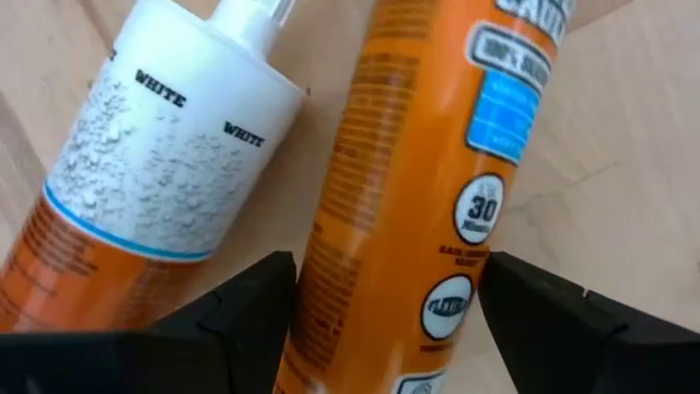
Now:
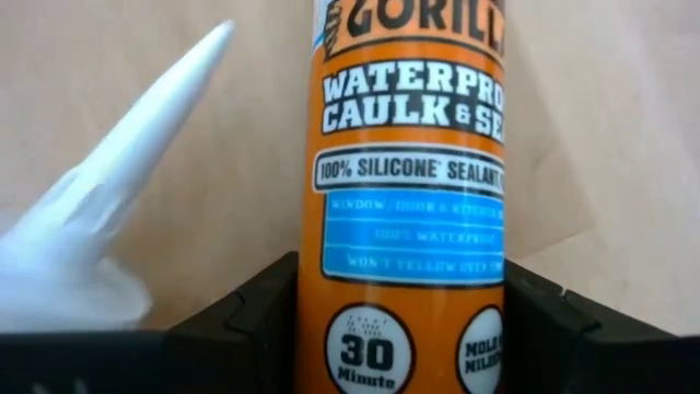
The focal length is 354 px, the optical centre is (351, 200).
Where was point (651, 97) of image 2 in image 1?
out of view
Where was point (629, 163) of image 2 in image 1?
out of view
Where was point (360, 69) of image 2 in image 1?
out of view
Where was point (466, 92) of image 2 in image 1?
out of view
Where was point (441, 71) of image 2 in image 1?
out of view
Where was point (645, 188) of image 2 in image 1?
out of view
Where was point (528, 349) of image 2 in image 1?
on the gripper
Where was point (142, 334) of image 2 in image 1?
on the gripper
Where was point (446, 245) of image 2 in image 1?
moved
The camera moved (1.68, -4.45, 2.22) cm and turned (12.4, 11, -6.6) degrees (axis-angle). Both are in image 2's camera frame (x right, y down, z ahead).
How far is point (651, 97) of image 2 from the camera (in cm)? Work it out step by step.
Match in image 1: out of view, so can't triangulate
Depth ≈ 12.4 cm
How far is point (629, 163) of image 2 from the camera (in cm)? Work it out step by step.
Match in image 1: out of view, so can't triangulate
Depth ≈ 12.0 cm
